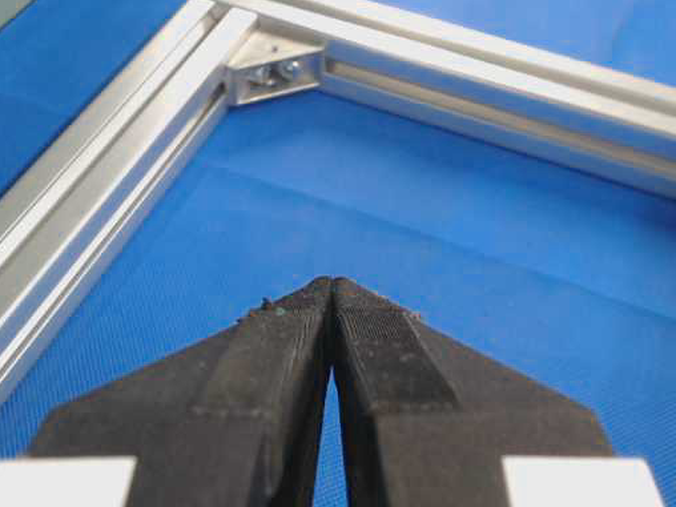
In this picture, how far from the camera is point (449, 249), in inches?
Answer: 11.7in
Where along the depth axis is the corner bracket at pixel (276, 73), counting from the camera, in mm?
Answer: 340mm
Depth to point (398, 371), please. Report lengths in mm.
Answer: 93mm
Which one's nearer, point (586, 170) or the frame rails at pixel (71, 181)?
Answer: the frame rails at pixel (71, 181)
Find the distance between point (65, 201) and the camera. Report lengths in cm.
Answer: 27.7cm
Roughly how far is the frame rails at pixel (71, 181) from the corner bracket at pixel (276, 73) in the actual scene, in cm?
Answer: 9.9cm
